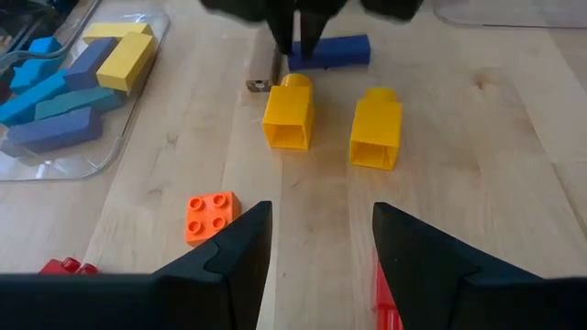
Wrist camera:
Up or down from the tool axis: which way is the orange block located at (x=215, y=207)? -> down
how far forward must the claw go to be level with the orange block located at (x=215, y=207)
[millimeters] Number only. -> 79
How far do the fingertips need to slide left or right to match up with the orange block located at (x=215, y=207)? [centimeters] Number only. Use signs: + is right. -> -6.4
